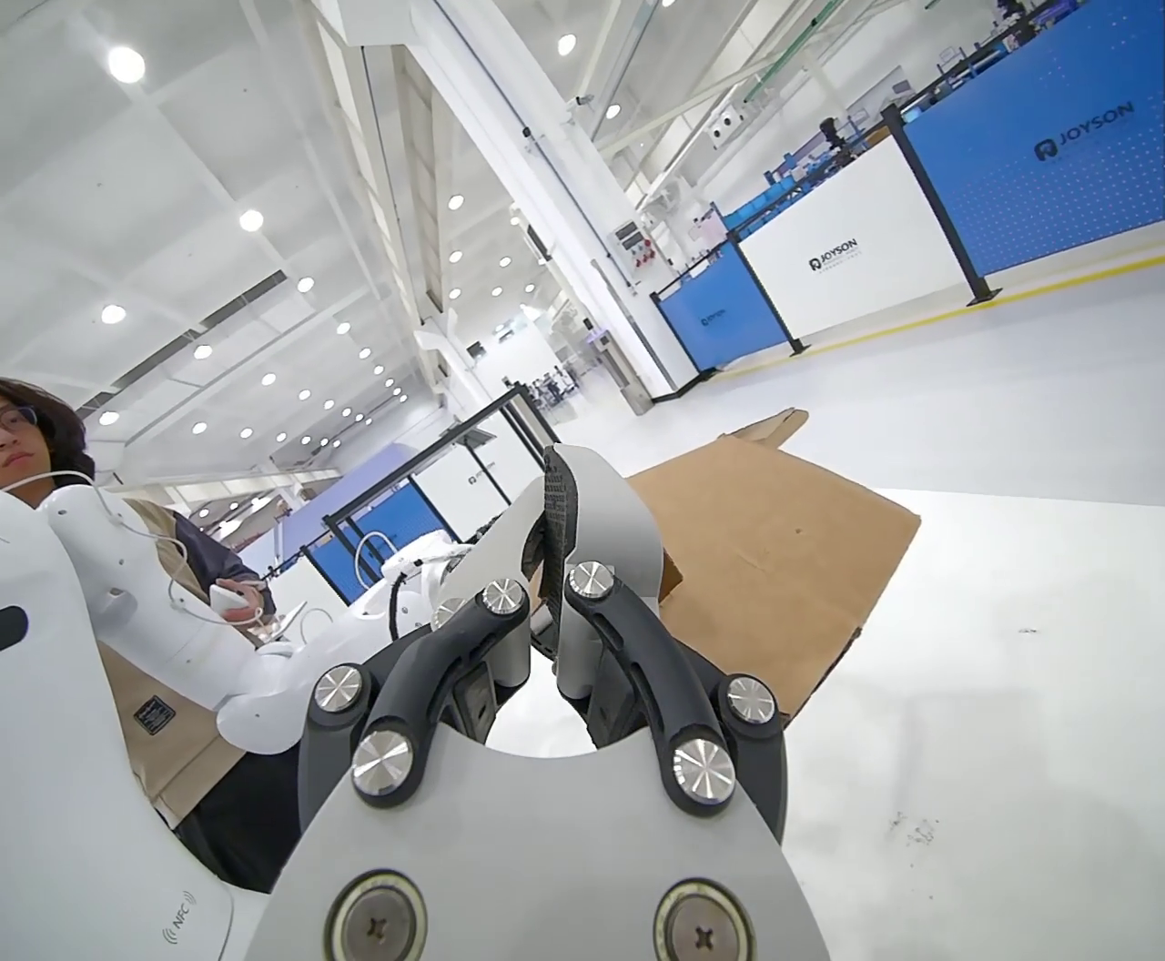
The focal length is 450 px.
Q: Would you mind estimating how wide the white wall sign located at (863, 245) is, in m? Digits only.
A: 1.01
